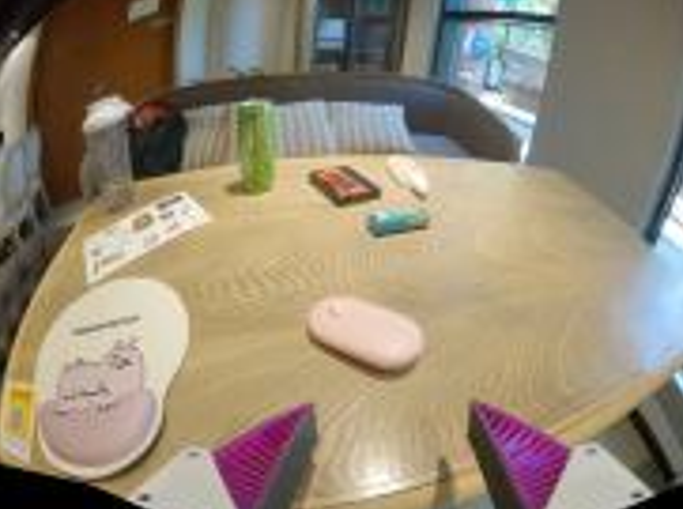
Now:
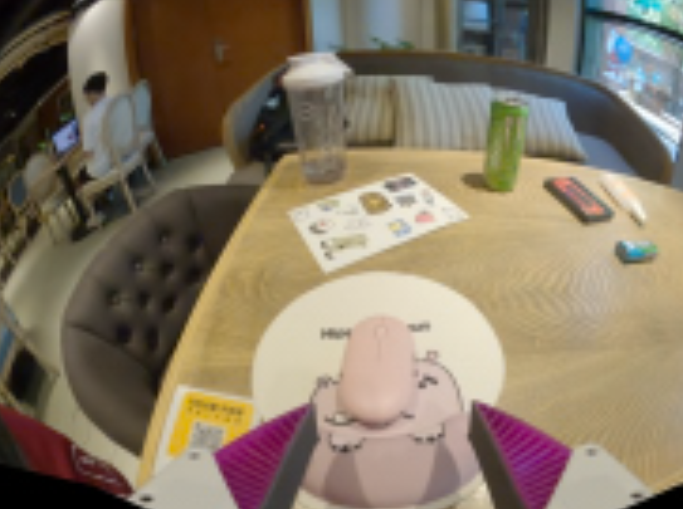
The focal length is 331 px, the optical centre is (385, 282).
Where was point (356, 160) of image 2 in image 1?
[145, 188]
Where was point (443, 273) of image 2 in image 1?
[167, 272]
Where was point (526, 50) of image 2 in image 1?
[384, 63]
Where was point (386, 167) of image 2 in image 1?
[167, 189]
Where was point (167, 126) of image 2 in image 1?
[53, 172]
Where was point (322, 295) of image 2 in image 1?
[81, 303]
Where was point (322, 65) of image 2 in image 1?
[108, 108]
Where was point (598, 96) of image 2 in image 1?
[440, 94]
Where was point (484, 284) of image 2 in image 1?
[198, 277]
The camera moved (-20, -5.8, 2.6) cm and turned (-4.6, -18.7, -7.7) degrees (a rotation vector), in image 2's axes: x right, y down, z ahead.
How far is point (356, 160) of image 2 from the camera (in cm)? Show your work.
Same point in image 1: (145, 188)
Lens distortion: too large to triangulate
Depth ≈ 58.5 cm
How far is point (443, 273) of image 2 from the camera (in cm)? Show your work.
Same point in image 1: (167, 272)
Lens distortion: too large to triangulate
Depth ≈ 36.9 cm
